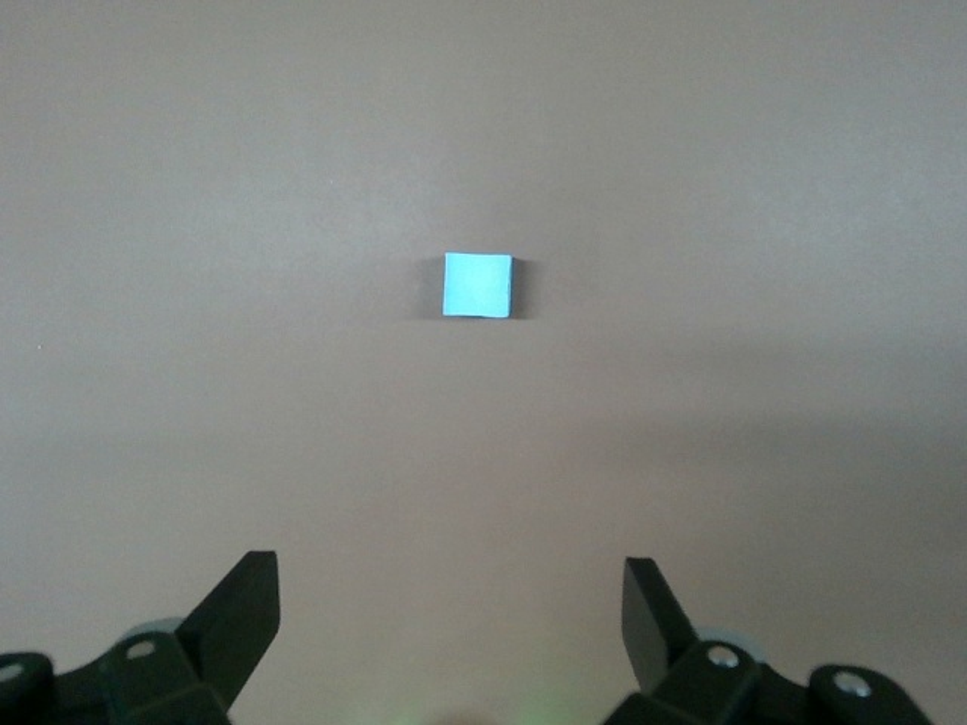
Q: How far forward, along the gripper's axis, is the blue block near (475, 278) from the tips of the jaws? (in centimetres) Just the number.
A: 38.9
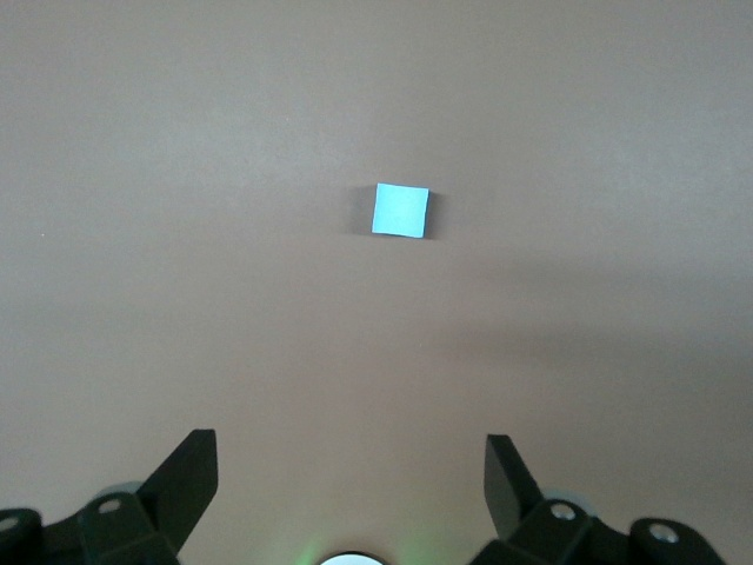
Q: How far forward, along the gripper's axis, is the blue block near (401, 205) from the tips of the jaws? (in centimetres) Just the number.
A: 38.6
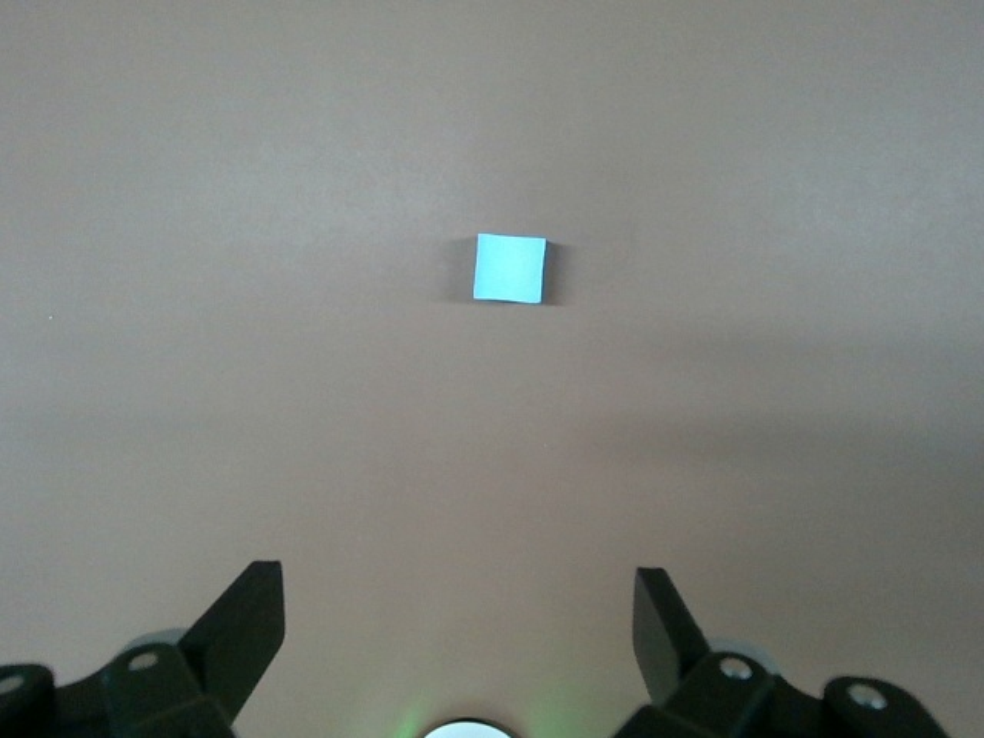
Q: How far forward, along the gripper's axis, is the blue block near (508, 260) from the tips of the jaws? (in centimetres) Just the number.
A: 37.9
